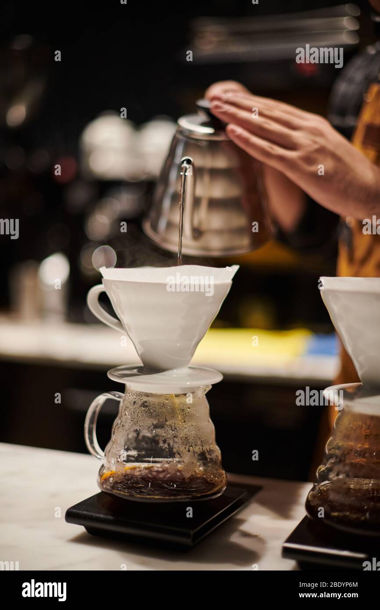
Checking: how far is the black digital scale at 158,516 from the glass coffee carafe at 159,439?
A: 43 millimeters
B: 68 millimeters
B
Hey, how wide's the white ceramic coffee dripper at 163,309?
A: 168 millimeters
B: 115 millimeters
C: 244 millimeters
B
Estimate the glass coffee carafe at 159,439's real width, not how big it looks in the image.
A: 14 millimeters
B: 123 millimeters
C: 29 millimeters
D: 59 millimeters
B
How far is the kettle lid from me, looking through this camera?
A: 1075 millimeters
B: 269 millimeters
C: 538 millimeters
A
